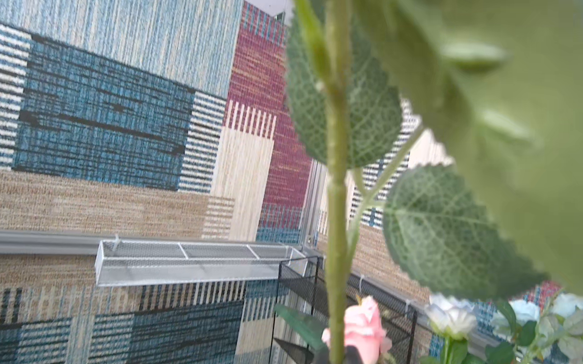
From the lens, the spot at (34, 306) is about 0.628 meters away.
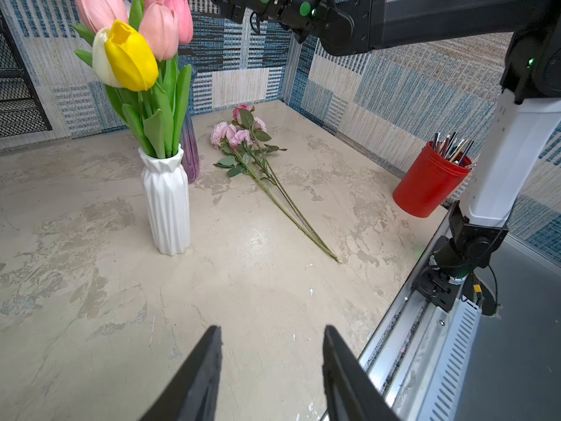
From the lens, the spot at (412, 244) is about 0.556 meters away.
